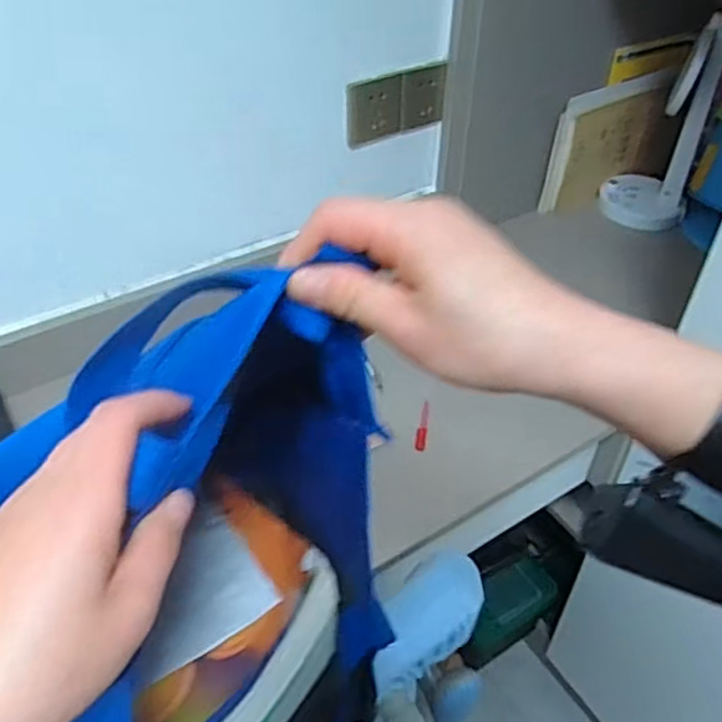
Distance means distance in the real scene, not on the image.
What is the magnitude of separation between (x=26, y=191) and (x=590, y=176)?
876 millimetres

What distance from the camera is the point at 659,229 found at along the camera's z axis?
1.24m

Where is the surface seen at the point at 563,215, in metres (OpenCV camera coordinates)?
(0.356, -0.255, 1.254)

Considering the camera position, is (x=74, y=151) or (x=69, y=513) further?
(x=74, y=151)

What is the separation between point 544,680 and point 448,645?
1.00 meters

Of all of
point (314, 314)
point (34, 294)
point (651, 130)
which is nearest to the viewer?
point (314, 314)

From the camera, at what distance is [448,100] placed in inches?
41.75

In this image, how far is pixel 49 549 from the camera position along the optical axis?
0.817ft

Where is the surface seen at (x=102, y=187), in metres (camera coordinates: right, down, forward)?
(-0.354, -0.240, 1.022)

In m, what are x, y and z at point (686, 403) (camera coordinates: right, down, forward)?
(0.116, 0.015, 0.252)

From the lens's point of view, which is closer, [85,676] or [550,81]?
[85,676]

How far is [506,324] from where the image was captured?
26.3cm

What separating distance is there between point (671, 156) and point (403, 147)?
47.7 cm

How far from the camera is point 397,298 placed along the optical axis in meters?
0.28

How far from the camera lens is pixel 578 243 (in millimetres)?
1261

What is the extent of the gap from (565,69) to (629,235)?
0.31m

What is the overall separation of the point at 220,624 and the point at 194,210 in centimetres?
74.2

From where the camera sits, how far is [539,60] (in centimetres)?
110.3

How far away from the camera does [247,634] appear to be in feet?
1.46

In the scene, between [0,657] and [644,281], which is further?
[644,281]

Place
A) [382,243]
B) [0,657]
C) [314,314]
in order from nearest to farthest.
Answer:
[0,657]
[382,243]
[314,314]

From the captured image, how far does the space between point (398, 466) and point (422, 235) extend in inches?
33.62

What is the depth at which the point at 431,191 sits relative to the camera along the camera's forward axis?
3.747ft
